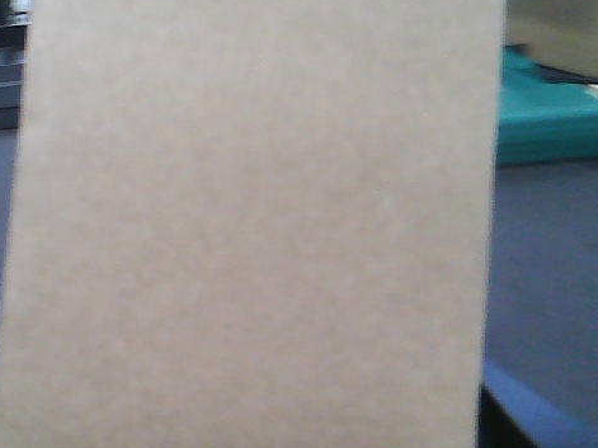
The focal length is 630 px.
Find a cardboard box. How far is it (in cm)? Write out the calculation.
Position in the image: (241, 232)
Edges: (12, 204), (487, 235)
Apparent span = √((487 - 12)² + (235 - 204)²) = 476 px
Real span ≈ 5.7 cm
Distance from the camera = focal length · real span / apparent span = 630 · 5.7 / 476 = 7.5 cm
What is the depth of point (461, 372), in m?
0.07
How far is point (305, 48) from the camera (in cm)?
7.5
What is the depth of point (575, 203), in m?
0.75
